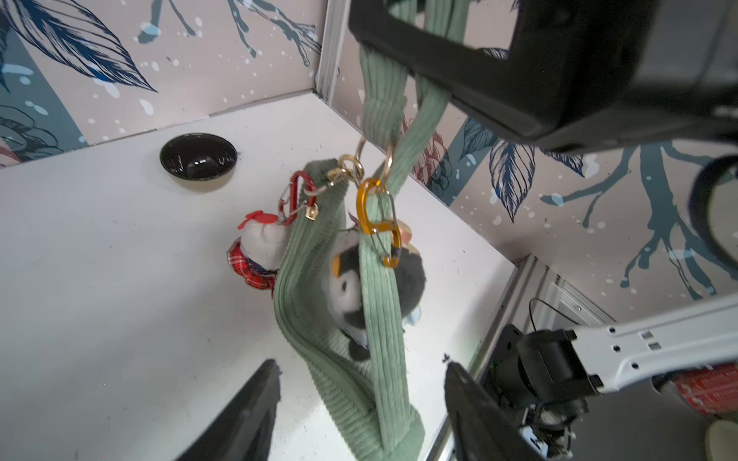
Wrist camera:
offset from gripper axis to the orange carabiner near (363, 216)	left by 0.1 cm; up by 4.1 cm
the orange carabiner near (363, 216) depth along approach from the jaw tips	3.8 cm
